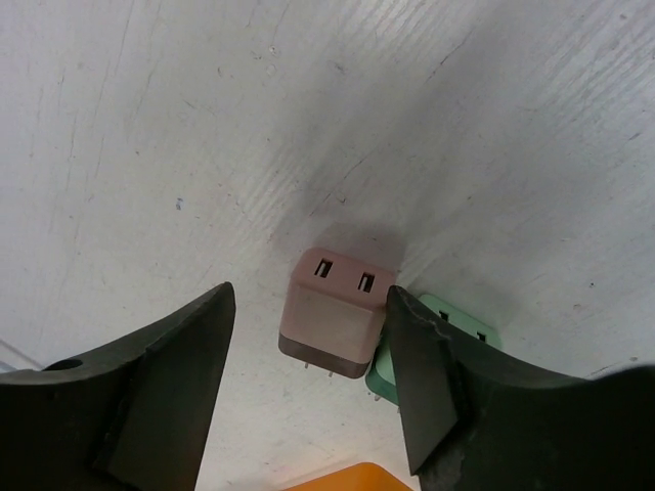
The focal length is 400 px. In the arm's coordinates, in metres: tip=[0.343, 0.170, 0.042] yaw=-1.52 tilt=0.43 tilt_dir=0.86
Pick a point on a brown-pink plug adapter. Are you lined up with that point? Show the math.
Brown-pink plug adapter: pixel (333, 319)
Going straight down, the gripper lands at: (315, 286)
Gap right in the image ≈ 0.007 m
Gap up in the image ≈ -0.011 m
Image right, in the arm's axes = (cos(yaw), sin(yaw)) = (cos(-1.52), sin(-1.52)) = (0.051, -0.999)
Image up, in the arm's axes = (-sin(yaw), cos(yaw)) = (0.999, 0.051)
Move = gap right * image right + gap up * image up = 0.007 * (0.051, -0.999) + (-0.011) * (0.999, 0.051) = (-0.011, -0.008) m
Target = tip + move = (0.343, 0.170) + (-0.011, -0.008) = (0.332, 0.162) m
Distance to move = sqrt((-0.011)^2 + (-0.008)^2) = 0.014 m
Lined up (within 0.02 m)? 0.014 < 0.02, so yes
